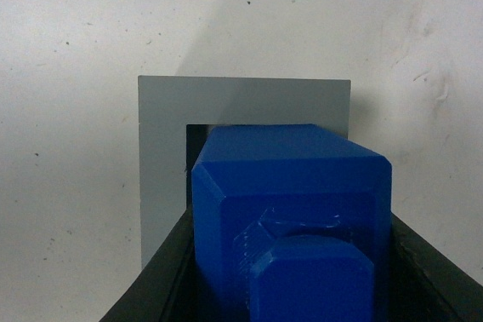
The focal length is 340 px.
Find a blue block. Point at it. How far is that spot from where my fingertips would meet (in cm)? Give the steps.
Where the fingertips would meet: at (266, 204), depth ≈ 10.0 cm
Blue block: at (270, 183), depth ≈ 7.2 cm
Ahead = object depth - fingertip depth = 7.2 - 10.0 = -2.8 cm
Right of the fingertips ≈ -0.1 cm
Down from the fingertips ≈ -1.1 cm
Distance = sqrt(ahead^2 + right^2 + down^2) = sqrt((-2.8)^2 + (-0.1)^2 + (-1.1)^2) = 3.0 cm
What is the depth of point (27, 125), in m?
0.218
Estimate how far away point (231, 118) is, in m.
0.144
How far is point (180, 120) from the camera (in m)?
0.143
